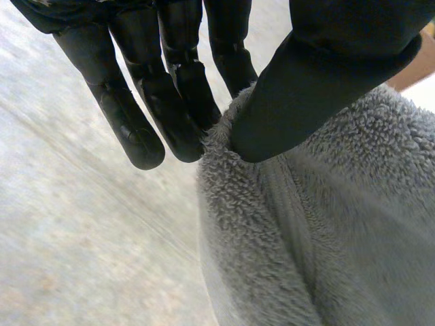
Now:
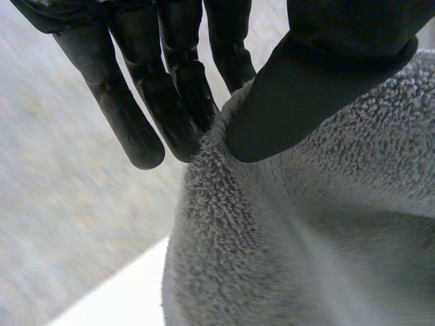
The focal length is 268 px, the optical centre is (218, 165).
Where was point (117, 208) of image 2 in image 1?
out of view
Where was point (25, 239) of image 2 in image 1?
out of view
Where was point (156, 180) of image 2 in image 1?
[174, 302]
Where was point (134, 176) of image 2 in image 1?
[153, 308]
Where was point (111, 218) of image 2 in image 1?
out of view
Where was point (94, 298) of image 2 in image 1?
out of view
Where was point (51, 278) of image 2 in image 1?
out of view
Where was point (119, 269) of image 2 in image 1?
out of view
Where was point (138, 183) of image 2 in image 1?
[160, 313]
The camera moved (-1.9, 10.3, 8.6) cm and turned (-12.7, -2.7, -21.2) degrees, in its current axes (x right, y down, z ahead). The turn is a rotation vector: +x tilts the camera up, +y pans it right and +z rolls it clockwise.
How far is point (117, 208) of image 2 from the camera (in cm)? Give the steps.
Match in image 1: out of view, so can't triangulate
Estimated depth ≈ 62.2 cm
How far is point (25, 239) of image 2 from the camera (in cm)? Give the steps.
Match in image 1: out of view, so can't triangulate
Estimated depth ≈ 55.3 cm
